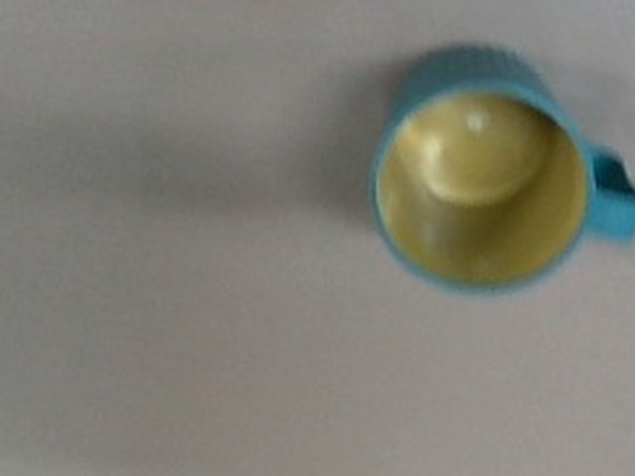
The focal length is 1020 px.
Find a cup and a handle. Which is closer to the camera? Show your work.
Cup: pixel (492, 184), depth ~ 45.0 cm
Handle: pixel (620, 207), depth ~ 39.5 cm
Comparison: 39.5 < 45.0
Closer to the camera: handle
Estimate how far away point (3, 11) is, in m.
0.45
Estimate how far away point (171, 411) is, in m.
0.52
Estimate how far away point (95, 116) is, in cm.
46.7
